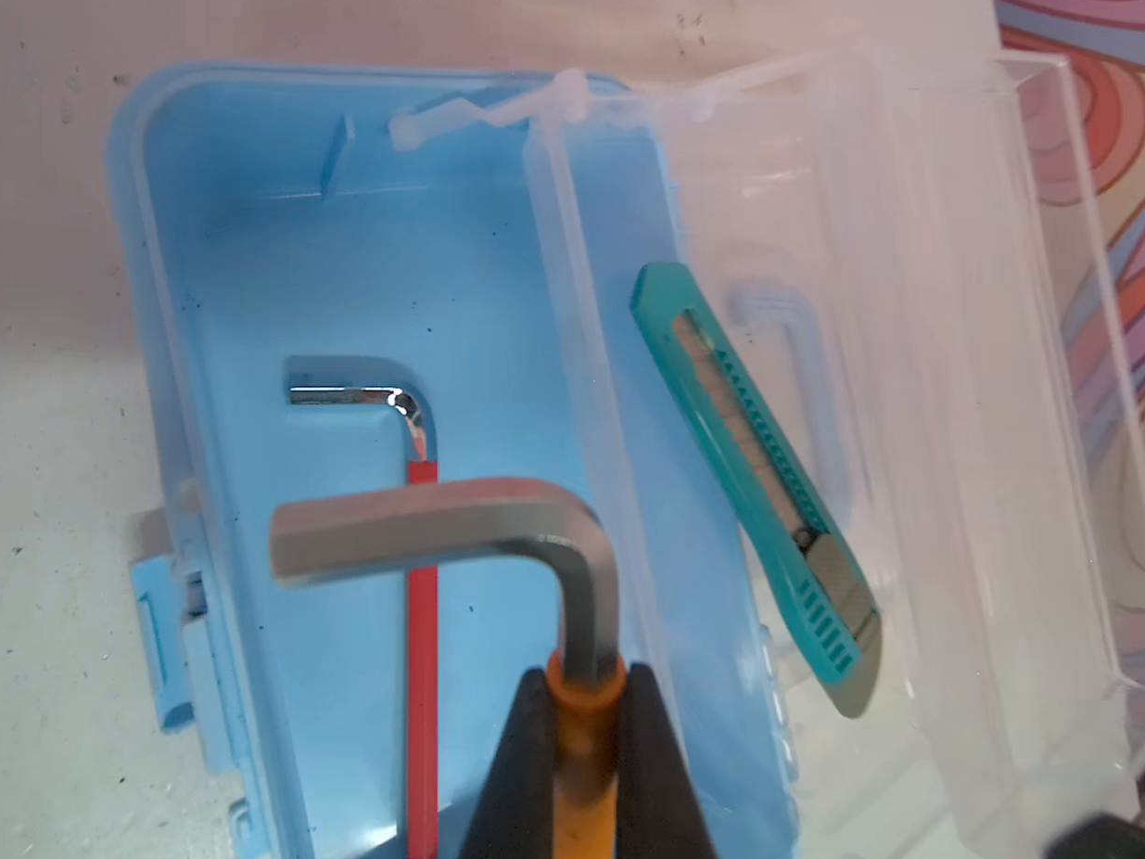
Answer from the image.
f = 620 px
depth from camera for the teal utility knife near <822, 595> ~0.203 meters
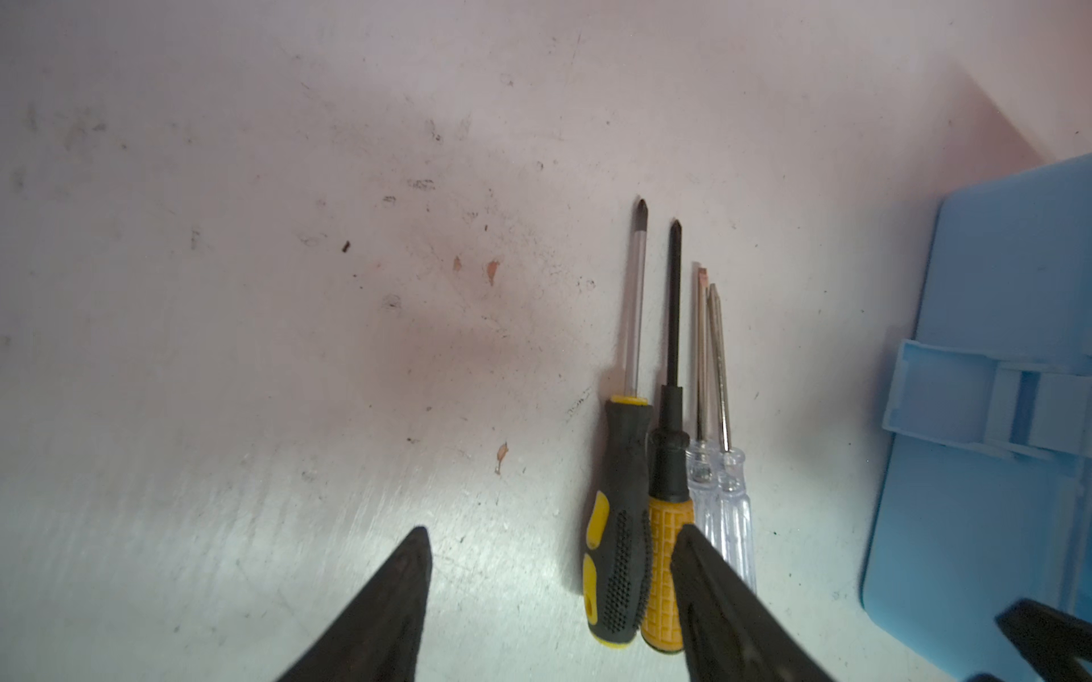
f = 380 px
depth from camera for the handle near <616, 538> ~0.136 meters
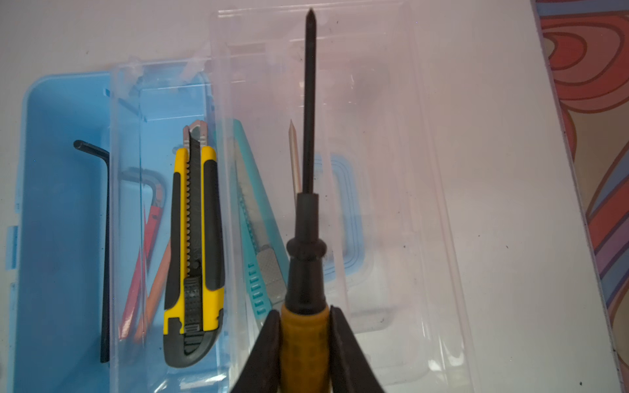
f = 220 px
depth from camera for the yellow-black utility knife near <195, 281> ~0.151 meters
